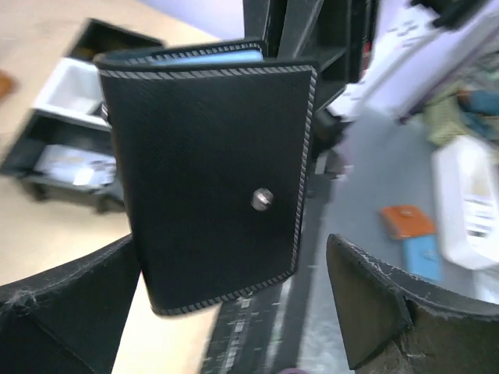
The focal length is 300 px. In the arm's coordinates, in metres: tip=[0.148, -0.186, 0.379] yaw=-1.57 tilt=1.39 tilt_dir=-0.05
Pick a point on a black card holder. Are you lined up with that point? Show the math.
Black card holder: at (212, 138)
Where the gripper would land, going straight down: (236, 240)
Offset right in the image ≈ -0.023 m
Offset up in the image ≈ 0.009 m
Image right, in the arm's axes = (cos(yaw), sin(yaw)) = (cos(-1.57), sin(-1.57)) = (0.001, -1.000)
Image up, in the arm's axes = (-sin(yaw), cos(yaw)) = (1.000, 0.001)
Move = offset right × image right + offset up × image up = -0.023 × (0.001, -1.000) + 0.009 × (1.000, 0.001) = (0.009, 0.023) m
Goal = tip + move = (0.148, -0.186) + (0.009, 0.023) = (0.157, -0.163) m
Distance to move = √(0.009² + 0.023²) = 0.025 m
Lined up (within 0.02 m)? 0.025 ≥ 0.02, so no
